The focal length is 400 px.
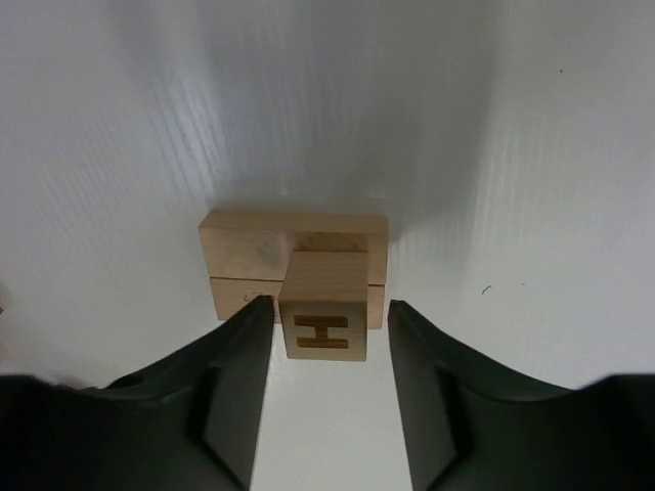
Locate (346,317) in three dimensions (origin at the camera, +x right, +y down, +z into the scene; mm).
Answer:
(4, 23, 137)

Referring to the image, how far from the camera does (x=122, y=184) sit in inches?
6.49

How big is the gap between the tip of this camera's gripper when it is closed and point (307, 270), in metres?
0.02

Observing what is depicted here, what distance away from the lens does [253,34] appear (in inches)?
5.11

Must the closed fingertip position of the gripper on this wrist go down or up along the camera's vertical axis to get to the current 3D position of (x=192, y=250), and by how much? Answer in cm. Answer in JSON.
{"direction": "up", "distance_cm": 2.2}

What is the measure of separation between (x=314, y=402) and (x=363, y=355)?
0.336 ft

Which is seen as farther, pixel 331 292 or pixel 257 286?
pixel 257 286

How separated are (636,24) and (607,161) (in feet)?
0.14

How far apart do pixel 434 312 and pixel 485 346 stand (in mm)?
34

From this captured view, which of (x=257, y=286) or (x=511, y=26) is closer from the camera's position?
(x=511, y=26)

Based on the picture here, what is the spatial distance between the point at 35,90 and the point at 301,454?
24.5 centimetres

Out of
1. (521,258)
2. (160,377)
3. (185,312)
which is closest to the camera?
(160,377)

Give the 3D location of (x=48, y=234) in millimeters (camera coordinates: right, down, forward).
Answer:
(-131, -7, 182)

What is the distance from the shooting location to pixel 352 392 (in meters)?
0.23

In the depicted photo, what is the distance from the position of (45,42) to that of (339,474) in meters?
0.28

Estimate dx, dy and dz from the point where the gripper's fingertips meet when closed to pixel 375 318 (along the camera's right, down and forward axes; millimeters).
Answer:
(20, 8, 28)

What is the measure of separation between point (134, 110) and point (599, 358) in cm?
23.4

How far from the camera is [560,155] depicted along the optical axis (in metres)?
0.14

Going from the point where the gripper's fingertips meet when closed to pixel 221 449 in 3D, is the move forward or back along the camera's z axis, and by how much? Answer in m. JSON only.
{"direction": "back", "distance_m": 0.067}

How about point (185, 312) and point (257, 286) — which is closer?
point (257, 286)

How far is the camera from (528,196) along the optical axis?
153 millimetres

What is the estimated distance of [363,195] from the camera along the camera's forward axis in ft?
0.52

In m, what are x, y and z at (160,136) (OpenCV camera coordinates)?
(-0.066, -0.043, 0.152)

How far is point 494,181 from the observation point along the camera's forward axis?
151 mm

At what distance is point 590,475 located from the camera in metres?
0.04

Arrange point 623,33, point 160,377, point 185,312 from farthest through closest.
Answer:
point 185,312 → point 623,33 → point 160,377

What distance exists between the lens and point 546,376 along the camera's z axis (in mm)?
206
